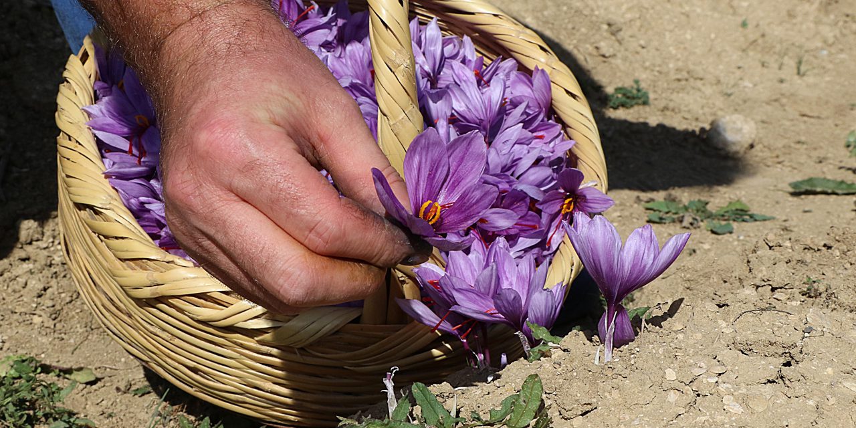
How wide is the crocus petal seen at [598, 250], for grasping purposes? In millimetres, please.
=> approx. 19 mm
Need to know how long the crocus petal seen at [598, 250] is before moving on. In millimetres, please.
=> approx. 39 mm
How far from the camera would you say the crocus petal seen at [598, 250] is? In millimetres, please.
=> approx. 466 mm
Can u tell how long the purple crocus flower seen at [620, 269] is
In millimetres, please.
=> approx. 60 mm
